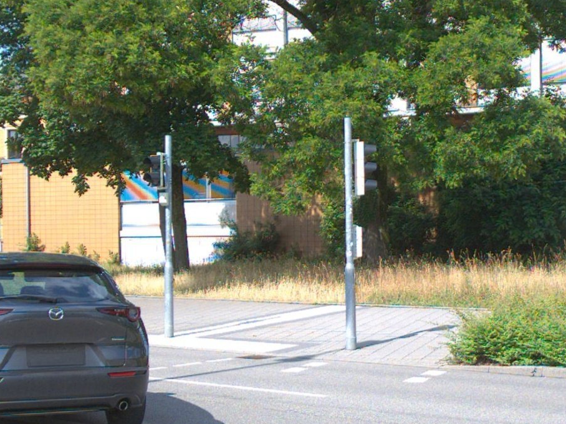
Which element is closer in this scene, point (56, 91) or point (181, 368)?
point (181, 368)

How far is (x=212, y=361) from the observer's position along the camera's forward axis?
14788mm

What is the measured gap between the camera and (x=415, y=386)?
11705mm

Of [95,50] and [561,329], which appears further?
[95,50]

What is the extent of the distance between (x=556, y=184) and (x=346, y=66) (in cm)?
906

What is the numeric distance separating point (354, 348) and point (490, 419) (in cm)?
648

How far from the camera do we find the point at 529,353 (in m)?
13.2

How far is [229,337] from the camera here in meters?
17.9

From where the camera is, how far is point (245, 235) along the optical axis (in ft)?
136

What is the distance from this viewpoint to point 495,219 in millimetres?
30701

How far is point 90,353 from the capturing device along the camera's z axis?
7.74m

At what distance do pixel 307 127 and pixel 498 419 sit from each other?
1562cm

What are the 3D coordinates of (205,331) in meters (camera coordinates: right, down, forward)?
(-1.46, 2.15, 19.02)

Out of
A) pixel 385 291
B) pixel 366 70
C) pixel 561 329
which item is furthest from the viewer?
pixel 366 70

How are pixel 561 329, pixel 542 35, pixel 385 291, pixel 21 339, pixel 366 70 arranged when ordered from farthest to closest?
1. pixel 542 35
2. pixel 366 70
3. pixel 385 291
4. pixel 561 329
5. pixel 21 339

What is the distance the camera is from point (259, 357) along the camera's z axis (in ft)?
50.3

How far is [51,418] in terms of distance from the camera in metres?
7.56

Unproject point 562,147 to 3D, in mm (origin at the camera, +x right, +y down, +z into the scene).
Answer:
(7051, -1538, 25165)

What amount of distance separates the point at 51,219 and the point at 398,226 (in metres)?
17.4

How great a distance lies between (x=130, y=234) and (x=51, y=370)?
37.1 meters

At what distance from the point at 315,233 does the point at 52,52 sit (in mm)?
18310

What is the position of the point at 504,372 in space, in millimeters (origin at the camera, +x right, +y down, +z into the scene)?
(2923, 2011, 13106)

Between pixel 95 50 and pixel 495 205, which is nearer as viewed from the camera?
pixel 95 50
